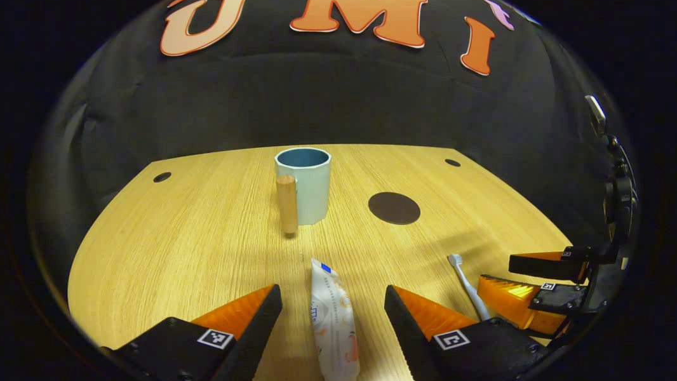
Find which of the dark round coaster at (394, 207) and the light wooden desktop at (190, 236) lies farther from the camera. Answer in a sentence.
The dark round coaster is deeper.
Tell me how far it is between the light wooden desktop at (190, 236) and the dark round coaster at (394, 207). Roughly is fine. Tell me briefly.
approx 13 inches
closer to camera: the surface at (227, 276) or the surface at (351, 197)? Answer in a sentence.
The surface at (227, 276) is closer to the camera.
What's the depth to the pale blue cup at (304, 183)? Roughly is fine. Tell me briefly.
9 inches, roughly.
